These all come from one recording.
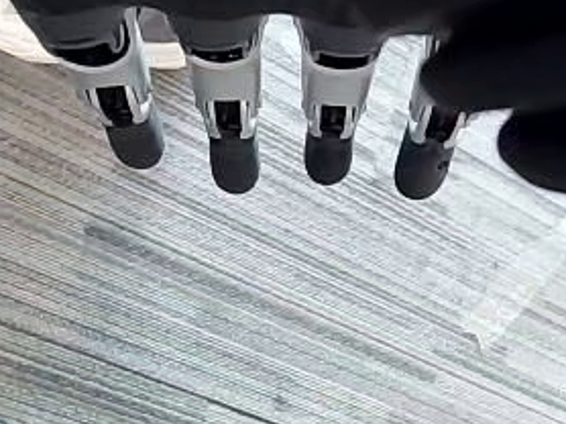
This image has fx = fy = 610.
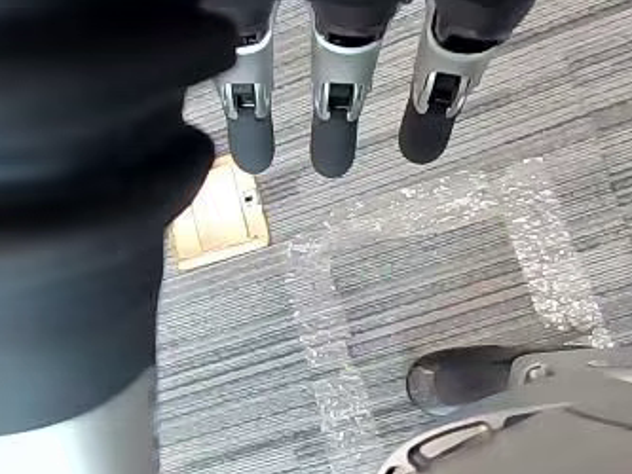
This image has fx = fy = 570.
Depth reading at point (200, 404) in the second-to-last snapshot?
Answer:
23.2 in.
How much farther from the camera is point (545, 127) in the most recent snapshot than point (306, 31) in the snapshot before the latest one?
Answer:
16.6 in.
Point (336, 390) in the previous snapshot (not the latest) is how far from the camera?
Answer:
25.1 in.
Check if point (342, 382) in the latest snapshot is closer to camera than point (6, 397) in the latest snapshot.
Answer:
No.
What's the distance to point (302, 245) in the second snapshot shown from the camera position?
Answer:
23.5 in.
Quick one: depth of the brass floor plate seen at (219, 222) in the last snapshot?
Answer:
24.3 in.
